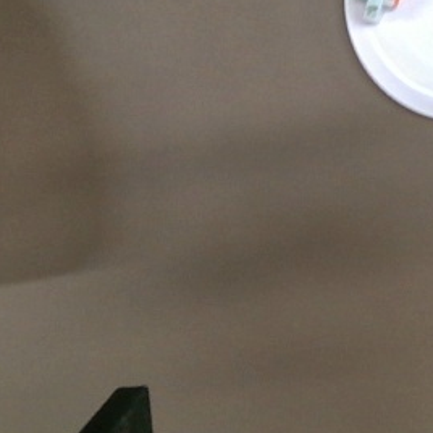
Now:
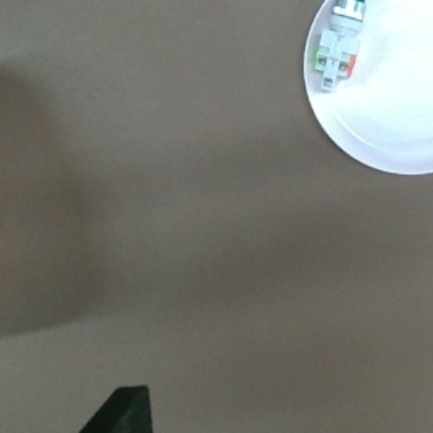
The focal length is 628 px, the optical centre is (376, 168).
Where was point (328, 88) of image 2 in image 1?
[372, 18]
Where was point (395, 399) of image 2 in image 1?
[426, 372]
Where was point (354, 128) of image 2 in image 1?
[398, 67]
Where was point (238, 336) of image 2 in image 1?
[258, 295]
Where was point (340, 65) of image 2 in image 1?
out of view
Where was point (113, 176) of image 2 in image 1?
[127, 112]
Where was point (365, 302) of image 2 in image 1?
[400, 264]
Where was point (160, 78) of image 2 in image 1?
[183, 2]
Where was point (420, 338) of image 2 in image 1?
out of view
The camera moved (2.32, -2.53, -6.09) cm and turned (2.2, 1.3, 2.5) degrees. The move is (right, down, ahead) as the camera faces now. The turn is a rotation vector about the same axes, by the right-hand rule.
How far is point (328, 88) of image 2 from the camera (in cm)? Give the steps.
In image 1: (372, 18)
Lens distortion: small
Corrected for the turn = (372, 18) rotated by (-2.2, -1.3, -2.5) degrees = (352, 44)
Parallax in y = 44 − 88 = -44 px
Pixels from centre = 44 − 168 = -124 px
Depth = (focal length × move down − pixels from centre × move ahead) ÷ parallax = (628 × (-2.53) − (-124) × (-6.09)) ÷ (-44) = (-1588.84 − 755.16) ÷ (-44) = -2344 ÷ (-44) = 53.3 cm
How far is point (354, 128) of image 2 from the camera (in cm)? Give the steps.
In image 1: (398, 67)
Lens distortion: small
Corrected for the turn = (398, 67) rotated by (-2.2, -1.3, -2.5) degrees = (380, 91)
Parallax in y = 91 − 128 = -37 px
Pixels from centre = 91 − 168 = -77 px
Depth = (focal length × move down − pixels from centre × move ahead) ÷ parallax = (628 × (-2.53) − (-77) × (-6.09)) ÷ (-37) = (-1588.84 − 468.93) ÷ (-37) = -2057.77 ÷ (-37) = 55.6 cm
